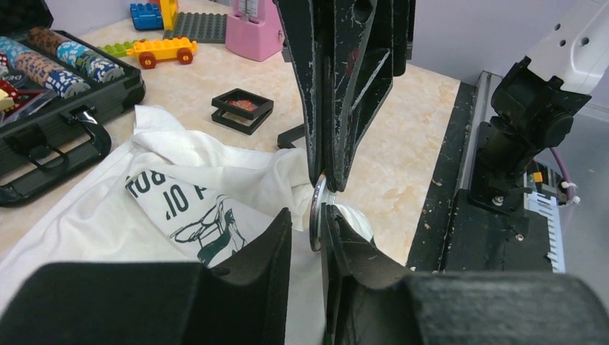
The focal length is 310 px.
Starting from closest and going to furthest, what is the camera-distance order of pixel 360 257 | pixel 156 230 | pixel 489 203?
pixel 360 257 < pixel 156 230 < pixel 489 203

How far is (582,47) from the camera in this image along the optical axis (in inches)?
12.44

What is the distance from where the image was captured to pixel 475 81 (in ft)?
2.293

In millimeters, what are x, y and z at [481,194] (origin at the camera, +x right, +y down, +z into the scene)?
(230, 29, 413)

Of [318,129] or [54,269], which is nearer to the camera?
[54,269]

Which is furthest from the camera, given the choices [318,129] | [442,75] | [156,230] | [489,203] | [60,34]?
[442,75]

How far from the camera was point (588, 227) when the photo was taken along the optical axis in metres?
0.405

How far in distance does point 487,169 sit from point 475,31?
360 mm

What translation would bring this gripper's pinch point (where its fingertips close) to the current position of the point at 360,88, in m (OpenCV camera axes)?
(0.025, -0.061, 0.005)

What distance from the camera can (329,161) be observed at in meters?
0.148

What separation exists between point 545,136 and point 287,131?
1.065 ft

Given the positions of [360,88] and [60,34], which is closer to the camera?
[360,88]

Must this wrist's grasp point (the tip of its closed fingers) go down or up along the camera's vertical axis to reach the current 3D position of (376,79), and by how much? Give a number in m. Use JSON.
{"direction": "up", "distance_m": 0.074}

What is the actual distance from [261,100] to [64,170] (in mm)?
273

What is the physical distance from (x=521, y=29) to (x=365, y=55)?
0.629 meters

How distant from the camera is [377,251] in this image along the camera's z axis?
3.69 inches

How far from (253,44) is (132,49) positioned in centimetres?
21.7

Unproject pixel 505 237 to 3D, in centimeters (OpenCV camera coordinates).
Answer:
(23.9, 7.9, 37.4)

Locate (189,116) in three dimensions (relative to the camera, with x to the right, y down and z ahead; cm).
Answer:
(-18.4, -8.6, 47.5)

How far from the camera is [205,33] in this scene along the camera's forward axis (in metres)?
0.654

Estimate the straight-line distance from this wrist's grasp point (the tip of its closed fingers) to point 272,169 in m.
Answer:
0.256

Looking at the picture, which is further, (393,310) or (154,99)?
(154,99)

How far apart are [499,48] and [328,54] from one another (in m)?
0.669

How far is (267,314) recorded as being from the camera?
8.5 centimetres

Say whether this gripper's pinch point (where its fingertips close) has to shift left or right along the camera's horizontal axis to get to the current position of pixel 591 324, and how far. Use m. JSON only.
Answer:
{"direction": "right", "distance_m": 0.028}

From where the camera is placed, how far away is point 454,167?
18.59 inches

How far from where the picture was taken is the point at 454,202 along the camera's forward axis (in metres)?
0.419
